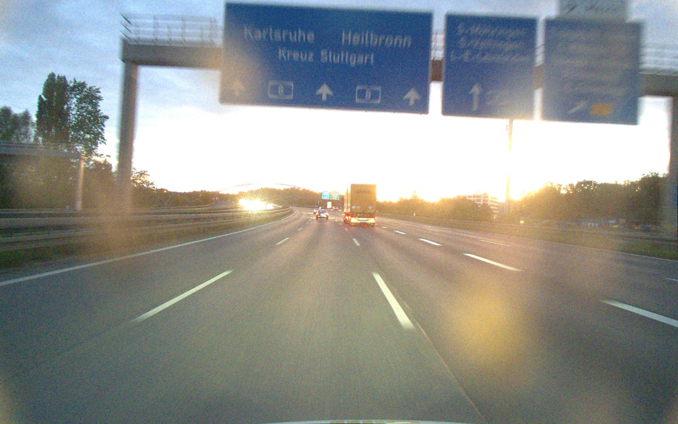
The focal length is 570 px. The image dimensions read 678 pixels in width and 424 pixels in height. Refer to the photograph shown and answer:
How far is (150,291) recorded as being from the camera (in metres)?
10.8

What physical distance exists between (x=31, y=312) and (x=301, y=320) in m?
4.05

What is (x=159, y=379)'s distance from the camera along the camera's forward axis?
5.20 m

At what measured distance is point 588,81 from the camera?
24.2 metres

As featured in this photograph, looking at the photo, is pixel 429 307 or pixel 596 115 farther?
pixel 596 115

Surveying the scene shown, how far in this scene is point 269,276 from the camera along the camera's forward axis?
43.7 ft

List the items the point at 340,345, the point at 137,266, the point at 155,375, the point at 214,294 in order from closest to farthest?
the point at 155,375, the point at 340,345, the point at 214,294, the point at 137,266

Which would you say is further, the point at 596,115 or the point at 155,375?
the point at 596,115

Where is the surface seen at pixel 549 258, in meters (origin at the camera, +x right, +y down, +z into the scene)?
(7.04, 1.62, 19.60)

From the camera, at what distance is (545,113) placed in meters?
24.2

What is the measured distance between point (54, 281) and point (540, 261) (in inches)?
535

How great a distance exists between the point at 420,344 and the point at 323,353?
1.19 m

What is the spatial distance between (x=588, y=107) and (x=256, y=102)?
14.1 metres

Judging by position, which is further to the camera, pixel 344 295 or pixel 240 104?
pixel 240 104

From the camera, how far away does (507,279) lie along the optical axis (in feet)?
43.6

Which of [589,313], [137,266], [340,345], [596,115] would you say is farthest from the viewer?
[596,115]

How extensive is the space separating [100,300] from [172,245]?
15370mm

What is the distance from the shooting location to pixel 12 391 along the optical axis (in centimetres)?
479

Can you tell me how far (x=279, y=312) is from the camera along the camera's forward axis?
28.6 ft

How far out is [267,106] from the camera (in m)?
24.4

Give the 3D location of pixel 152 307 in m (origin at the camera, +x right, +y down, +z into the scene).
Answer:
(-3.04, 1.49, 9.02)

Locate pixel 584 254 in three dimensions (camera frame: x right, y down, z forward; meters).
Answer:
(8.96, 1.65, 21.26)

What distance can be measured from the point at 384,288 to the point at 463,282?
80.2 inches
